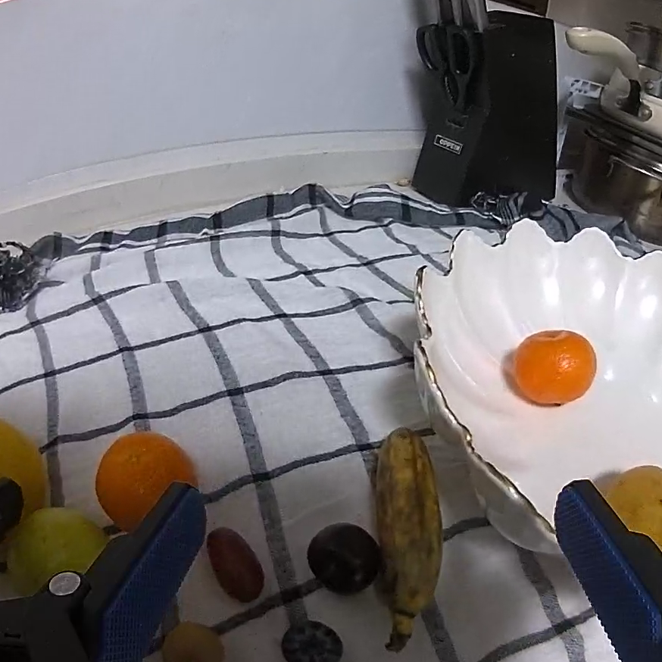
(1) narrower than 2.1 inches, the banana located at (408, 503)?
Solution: yes
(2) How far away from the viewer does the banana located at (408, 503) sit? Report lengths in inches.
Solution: Maybe 7.0 inches.
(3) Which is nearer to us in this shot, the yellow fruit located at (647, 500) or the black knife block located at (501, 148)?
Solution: The yellow fruit is closer to the camera.
